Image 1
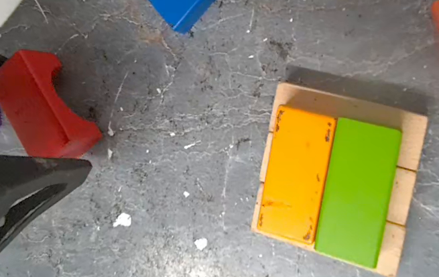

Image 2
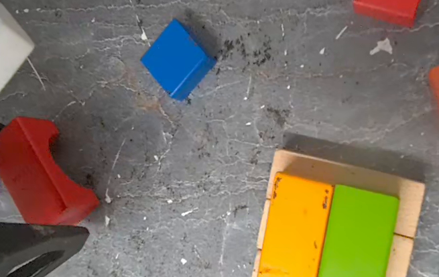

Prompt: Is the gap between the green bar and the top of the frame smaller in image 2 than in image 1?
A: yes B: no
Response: B

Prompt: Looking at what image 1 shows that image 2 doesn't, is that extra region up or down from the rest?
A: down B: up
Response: A

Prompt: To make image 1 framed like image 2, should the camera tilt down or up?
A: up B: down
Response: A

